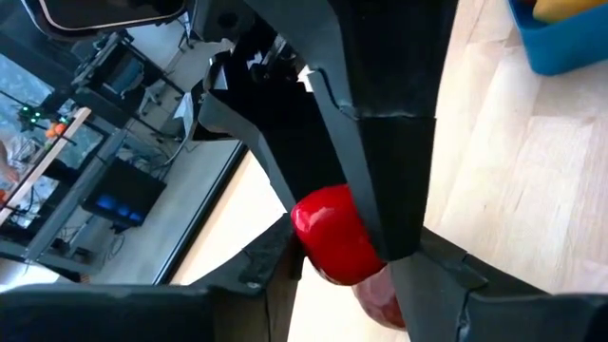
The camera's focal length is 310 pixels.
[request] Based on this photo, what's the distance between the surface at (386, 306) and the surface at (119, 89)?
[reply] Approximately 384.7 centimetres.
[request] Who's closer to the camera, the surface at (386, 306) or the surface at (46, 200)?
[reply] It's the surface at (386, 306).
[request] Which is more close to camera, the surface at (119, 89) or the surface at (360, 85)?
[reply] The surface at (360, 85) is closer to the camera.
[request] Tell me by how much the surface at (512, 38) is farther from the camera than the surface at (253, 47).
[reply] Roughly 24.4 centimetres.
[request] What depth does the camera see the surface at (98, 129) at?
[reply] Estimated at 307.8 centimetres.
